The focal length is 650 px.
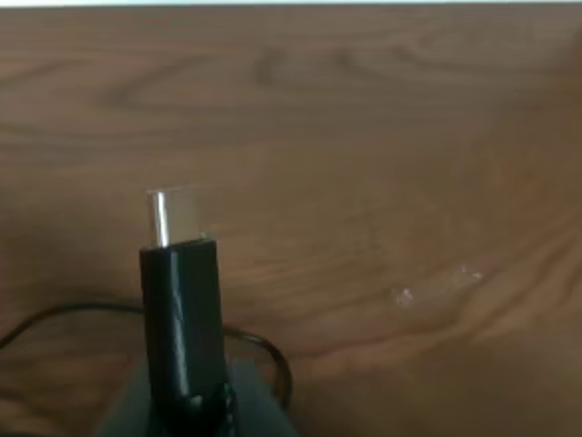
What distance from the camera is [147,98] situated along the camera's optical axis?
481 millimetres

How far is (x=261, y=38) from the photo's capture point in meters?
0.574

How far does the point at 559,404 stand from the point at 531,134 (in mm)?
274

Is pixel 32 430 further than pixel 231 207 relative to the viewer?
No

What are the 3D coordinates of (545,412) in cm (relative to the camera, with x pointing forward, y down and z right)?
(46.6, 12.8, 16.6)

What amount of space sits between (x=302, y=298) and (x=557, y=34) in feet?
1.756

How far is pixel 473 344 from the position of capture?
0.474 meters

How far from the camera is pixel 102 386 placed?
1.152 ft

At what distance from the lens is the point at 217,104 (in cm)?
50.7

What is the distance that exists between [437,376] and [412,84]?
0.948ft

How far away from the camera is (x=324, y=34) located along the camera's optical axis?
61.4 centimetres

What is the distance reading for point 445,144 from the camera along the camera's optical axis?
590mm

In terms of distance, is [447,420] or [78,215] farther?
[447,420]

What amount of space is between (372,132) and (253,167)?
129mm

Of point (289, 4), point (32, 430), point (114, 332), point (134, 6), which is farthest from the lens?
point (289, 4)

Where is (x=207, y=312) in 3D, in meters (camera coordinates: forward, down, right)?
(0.082, 0.012, -0.011)

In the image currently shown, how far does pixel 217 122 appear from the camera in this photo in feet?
1.628

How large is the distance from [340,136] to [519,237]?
16.6cm

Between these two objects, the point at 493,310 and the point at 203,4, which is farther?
the point at 203,4

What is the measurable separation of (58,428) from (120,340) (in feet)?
0.195

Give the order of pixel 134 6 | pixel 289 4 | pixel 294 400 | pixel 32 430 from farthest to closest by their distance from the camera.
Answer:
pixel 289 4 > pixel 134 6 > pixel 294 400 > pixel 32 430

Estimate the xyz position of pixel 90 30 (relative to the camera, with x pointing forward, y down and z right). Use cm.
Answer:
(49.7, -15.2, -16.2)

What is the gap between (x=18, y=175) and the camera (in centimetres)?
40.0
